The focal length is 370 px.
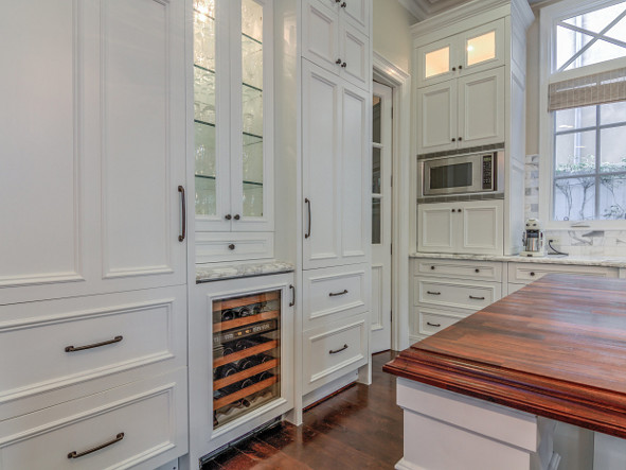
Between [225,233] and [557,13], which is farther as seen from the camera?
[557,13]

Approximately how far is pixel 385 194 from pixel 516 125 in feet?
4.04

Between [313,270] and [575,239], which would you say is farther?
[575,239]

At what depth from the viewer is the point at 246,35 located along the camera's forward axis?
2.04m

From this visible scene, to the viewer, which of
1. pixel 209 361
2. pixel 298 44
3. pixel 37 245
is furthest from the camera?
pixel 298 44

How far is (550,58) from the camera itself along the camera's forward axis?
10.7 feet

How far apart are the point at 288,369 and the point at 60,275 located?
1226 millimetres

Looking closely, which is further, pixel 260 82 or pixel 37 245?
pixel 260 82

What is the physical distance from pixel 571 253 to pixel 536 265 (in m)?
0.67

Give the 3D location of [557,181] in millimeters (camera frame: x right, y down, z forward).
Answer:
(2193, -473, 3260)

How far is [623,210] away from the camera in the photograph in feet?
9.74

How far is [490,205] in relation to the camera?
119 inches

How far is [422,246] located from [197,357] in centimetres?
240

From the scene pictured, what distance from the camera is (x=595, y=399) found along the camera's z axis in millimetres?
454

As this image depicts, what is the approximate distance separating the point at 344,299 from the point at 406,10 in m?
2.79

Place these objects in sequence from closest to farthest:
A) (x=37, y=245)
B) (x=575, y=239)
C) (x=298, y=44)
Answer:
(x=37, y=245)
(x=298, y=44)
(x=575, y=239)

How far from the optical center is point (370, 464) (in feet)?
5.74

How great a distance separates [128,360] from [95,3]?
1292 millimetres

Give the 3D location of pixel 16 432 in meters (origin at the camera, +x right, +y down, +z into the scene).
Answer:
(-0.92, 0.61, 1.19)

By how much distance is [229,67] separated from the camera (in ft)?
6.35

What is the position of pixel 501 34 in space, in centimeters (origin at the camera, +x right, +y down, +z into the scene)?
(153, -162, 296)

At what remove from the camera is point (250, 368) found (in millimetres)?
1925

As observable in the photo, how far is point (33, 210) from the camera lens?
1218 mm
